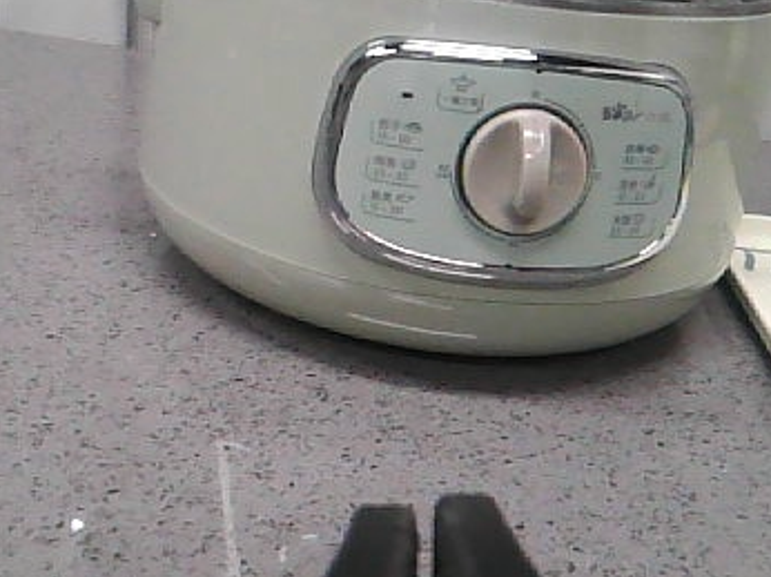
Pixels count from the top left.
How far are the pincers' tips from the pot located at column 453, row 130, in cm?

Approximately 22.6 cm.

